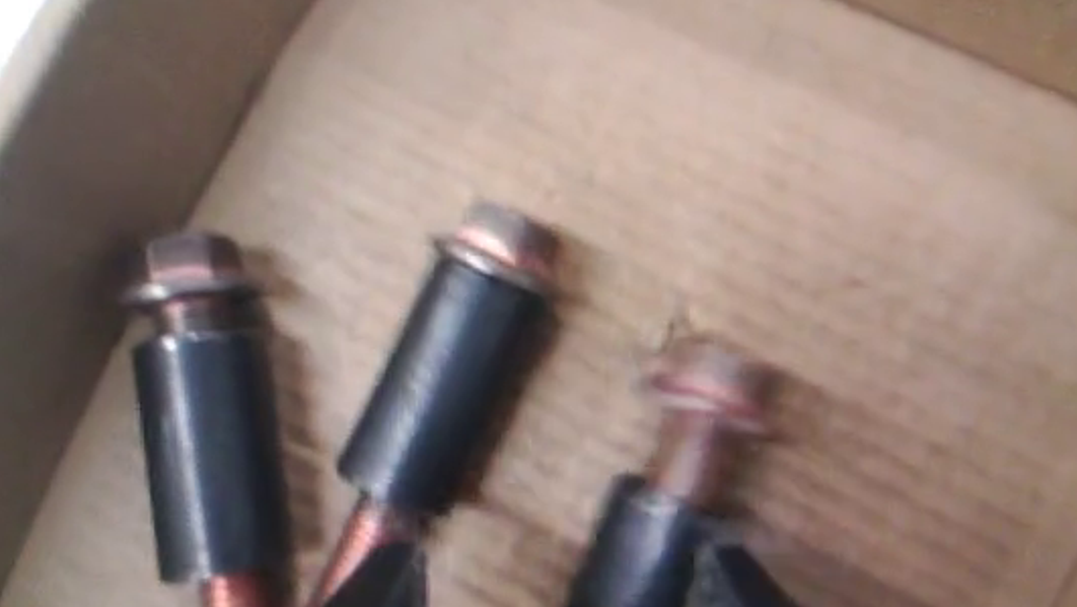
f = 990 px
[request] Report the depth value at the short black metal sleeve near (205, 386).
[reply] Approx. 13.8 centimeters.
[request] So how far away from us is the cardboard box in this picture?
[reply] Approx. 14.5 centimeters.
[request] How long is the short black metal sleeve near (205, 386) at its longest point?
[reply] Approx. 3.3 centimeters.
